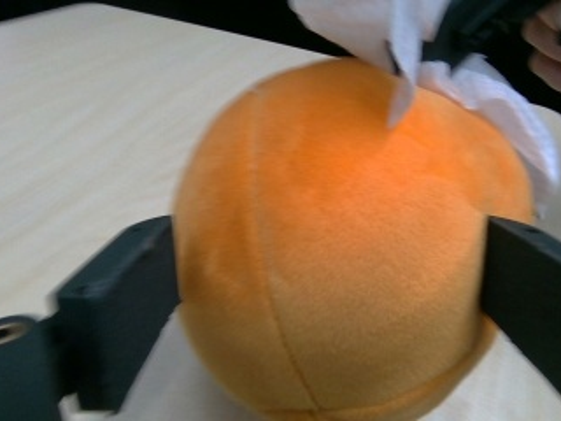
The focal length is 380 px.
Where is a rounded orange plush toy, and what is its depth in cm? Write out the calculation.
Location: (335, 204)
Edges: (181, 183), (480, 309)
Size in pixels = sqrt((480 - 181)**2 + (309 - 183)**2) = 324 px
Physical size ~ 7.8 cm
Distance = focal length * physical size / size in pixels = 380 * 7.8 / 324 = 9.1 cm
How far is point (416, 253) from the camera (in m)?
0.091
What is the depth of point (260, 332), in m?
0.090
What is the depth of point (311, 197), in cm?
9.4
